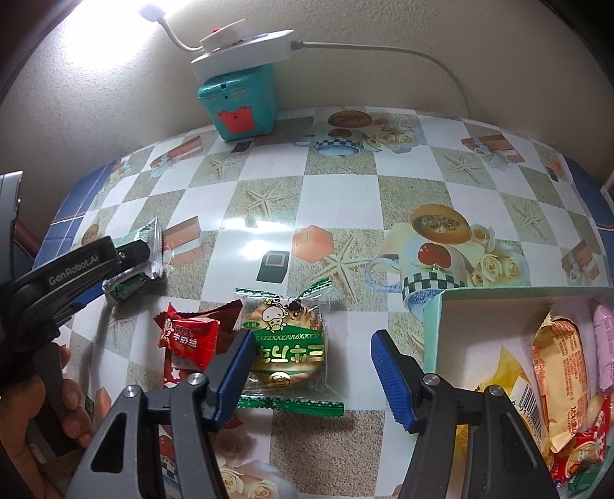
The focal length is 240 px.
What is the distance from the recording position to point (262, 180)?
8.13 inches

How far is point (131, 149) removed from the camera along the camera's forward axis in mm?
306

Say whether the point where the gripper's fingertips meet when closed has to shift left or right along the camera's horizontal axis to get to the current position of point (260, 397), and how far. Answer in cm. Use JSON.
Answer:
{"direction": "left", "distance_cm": 2.8}

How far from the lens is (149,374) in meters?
0.137

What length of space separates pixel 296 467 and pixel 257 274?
5.18 inches

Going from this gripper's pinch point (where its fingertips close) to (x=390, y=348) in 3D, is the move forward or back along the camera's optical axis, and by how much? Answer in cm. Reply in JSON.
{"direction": "back", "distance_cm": 3.6}

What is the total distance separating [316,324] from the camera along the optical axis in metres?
0.123

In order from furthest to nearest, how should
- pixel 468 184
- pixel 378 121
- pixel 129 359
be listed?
pixel 378 121, pixel 468 184, pixel 129 359

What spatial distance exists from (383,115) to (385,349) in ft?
0.890

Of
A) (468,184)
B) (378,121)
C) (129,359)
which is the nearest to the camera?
(129,359)

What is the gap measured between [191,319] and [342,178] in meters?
0.163

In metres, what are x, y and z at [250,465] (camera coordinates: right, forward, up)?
(-0.038, 0.106, -0.121)

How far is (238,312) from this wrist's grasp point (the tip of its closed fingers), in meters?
0.047

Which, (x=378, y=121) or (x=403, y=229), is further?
(x=378, y=121)

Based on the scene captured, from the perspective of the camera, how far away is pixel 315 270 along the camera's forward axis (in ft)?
0.522

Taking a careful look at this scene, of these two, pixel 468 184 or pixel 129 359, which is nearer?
pixel 129 359

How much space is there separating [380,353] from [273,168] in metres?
0.192

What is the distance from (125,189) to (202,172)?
15.4 centimetres

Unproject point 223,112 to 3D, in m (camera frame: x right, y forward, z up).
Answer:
(-0.098, 0.208, 0.178)

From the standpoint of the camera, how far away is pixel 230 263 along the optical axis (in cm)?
17.0

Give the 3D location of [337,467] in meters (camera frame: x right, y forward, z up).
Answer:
(0.015, 0.102, -0.115)

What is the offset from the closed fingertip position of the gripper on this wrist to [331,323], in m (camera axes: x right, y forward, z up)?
(0.012, 0.013, 0.004)

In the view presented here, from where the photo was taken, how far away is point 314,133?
9.24 inches

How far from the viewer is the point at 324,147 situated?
219 millimetres

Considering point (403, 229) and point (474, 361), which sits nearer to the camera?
point (474, 361)

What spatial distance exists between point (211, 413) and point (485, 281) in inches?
7.14

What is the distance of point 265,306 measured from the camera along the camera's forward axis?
13.1 centimetres
